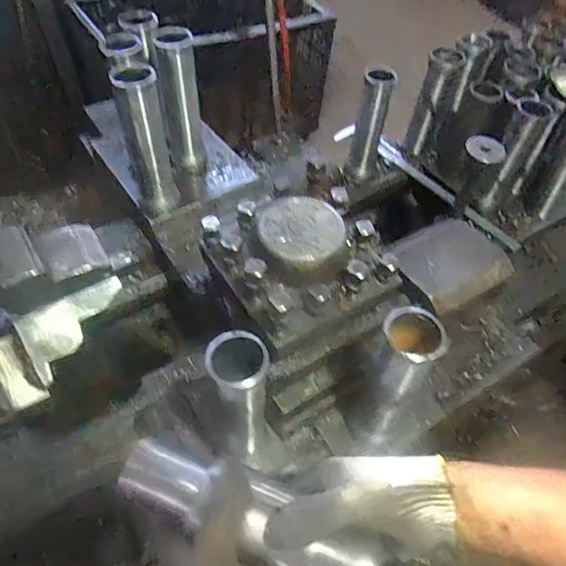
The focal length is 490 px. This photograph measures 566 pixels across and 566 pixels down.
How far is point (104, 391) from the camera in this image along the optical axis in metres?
0.92

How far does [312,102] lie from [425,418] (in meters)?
1.65

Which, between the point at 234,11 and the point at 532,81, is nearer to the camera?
the point at 532,81

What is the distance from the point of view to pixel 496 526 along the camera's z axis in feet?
1.12

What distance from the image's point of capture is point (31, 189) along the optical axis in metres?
2.11

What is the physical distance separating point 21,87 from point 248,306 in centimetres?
203.8

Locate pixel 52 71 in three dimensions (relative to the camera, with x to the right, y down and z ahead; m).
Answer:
(-0.946, -0.871, 1.997)

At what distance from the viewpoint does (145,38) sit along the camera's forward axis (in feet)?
2.12

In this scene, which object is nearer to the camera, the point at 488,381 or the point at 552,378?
the point at 488,381

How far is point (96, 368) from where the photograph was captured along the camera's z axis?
3.028 feet

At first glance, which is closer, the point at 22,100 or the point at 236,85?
the point at 236,85

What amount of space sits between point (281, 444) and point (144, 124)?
0.41m

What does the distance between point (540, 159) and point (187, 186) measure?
23.05 inches

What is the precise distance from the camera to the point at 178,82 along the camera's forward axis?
2.153 feet

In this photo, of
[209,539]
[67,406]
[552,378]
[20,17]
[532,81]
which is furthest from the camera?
[20,17]

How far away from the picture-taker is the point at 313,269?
434mm

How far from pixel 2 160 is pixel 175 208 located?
5.840ft

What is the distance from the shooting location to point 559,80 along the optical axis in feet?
2.43

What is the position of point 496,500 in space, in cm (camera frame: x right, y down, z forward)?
(15.2, 15.4, 34.4)

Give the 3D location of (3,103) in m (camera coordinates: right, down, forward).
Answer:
(-1.157, -0.742, 2.008)

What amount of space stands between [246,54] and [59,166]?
3.263 ft

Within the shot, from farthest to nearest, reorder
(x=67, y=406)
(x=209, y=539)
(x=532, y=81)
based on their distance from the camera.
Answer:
(x=67, y=406) → (x=532, y=81) → (x=209, y=539)

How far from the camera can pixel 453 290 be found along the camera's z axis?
1.927 ft
